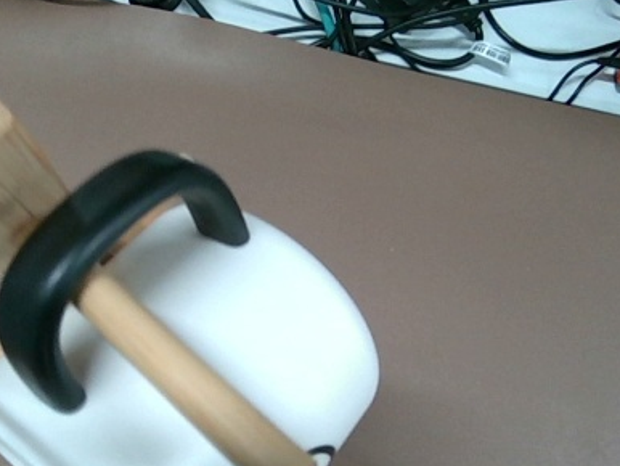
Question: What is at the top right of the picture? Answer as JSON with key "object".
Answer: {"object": "cables"}

Question: Estimate depth: pixel (577,50). Round it.
Answer: around 21 in

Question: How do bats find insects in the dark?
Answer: Many bats use echolocation, making high-pitched sounds and listening for the echoes.

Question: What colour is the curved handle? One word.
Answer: Black

Question: How far back from the lens is pixel (550,151)? Round it.
Answer: around 20 in

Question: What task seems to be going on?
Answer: It isn't clear, but the camera is close to a white object with a curved handle, perhaps to handle it.

Question: For this image, is the camera closer to the point near (261,336) or not, when compared with pixel (76,65)? Write 1 for yes and 0 for no.
Answer: 1

